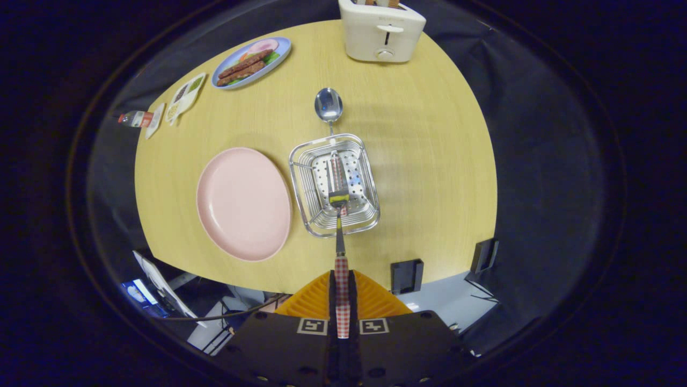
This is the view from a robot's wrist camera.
Input: Is the round wooden table at (x=429, y=161) more distant from the camera than 5.8 in?
1: Yes 2: No
Output: 1
Input: Is the pink plate at (x=244, y=203) more distant from the camera than 18 in?
1: Yes 2: No
Output: 2
Input: Is the spot at (x=261, y=241) more distant from the camera than 6 in?
1: Yes 2: No
Output: 1
